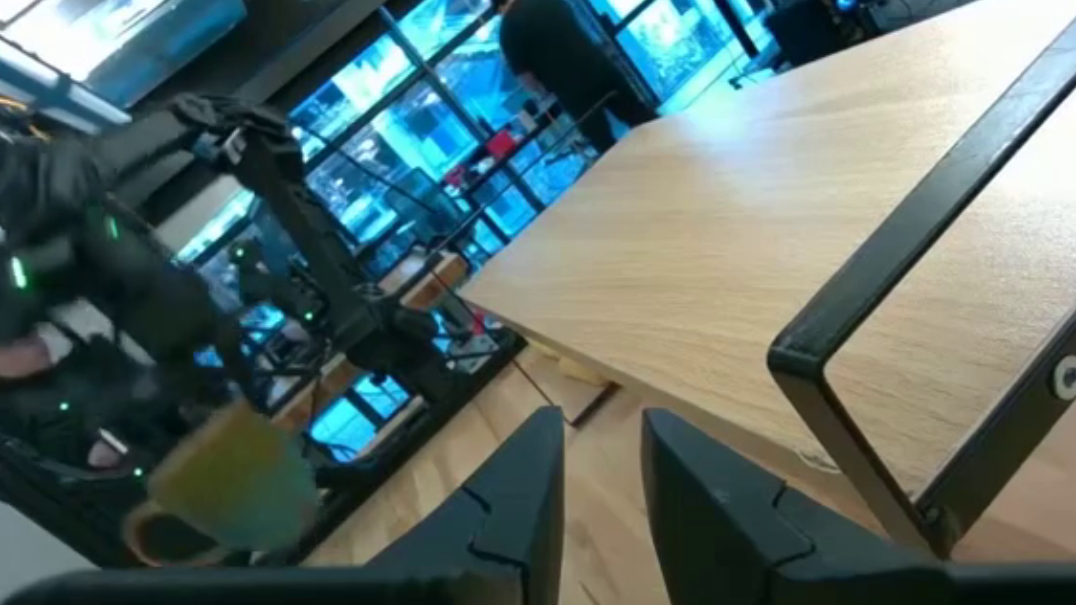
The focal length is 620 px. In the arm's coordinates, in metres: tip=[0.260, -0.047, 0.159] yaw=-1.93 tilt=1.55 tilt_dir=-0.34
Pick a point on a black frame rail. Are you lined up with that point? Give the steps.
Black frame rail: pixel (929, 521)
Spot straight below the gripper: (713, 541)
Offset right in the picture ≈ 0.033 m
Offset up in the picture ≈ -0.017 m (measured parallel to the ground, though from here the point appears above the landing spot)
Picture right, in the arm's axes = (cos(yaw), sin(yaw)) = (cos(-1.93), sin(-1.93)) = (-0.352, -0.936)
Picture up, in the arm's axes = (-sin(yaw), cos(yaw)) = (0.936, -0.352)
Move = offset right × picture right + offset up × picture up = 0.033 × (-0.352, -0.936) + (-0.017) × (0.936, -0.352) = (-0.028, -0.025) m
New position = tip + move = (0.260, -0.047) + (-0.028, -0.025) = (0.232, -0.072) m
Distance to move = √((-0.028)² + (-0.025)²) = 0.038 m
Lined up (within 0.02 m)? 0.038 ≥ 0.02, so no
